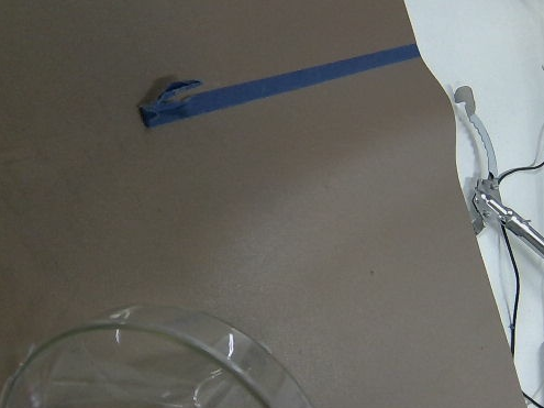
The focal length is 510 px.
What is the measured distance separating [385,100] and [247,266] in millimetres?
154

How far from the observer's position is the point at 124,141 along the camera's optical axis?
0.222 m

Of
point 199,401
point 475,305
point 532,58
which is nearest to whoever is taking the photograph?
point 199,401

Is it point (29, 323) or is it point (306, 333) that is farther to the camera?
point (306, 333)

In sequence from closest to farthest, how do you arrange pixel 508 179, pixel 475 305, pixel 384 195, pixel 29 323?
pixel 29 323 → pixel 384 195 → pixel 475 305 → pixel 508 179

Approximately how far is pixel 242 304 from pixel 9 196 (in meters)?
0.114

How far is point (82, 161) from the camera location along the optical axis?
0.687 feet

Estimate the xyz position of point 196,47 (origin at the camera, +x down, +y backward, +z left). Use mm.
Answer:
(-76, -251, 37)

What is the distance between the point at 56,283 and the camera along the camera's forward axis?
196 mm

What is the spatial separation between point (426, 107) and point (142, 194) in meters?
0.220

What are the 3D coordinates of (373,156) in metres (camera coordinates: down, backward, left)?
(-0.029, -0.321, -0.063)

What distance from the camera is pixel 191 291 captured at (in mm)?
231

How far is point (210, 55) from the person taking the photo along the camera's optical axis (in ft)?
0.841

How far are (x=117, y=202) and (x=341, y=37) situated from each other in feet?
0.589

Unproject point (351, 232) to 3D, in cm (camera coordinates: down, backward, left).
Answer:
(1.7, -30.0, -4.6)

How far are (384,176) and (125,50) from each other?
174 mm

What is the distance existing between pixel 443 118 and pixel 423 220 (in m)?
0.077

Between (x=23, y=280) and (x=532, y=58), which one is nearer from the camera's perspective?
(x=23, y=280)

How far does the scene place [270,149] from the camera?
0.892 feet

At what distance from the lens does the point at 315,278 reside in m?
0.278

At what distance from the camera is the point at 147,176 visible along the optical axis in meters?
0.226

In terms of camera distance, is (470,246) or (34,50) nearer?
(34,50)

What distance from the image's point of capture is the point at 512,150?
647 mm
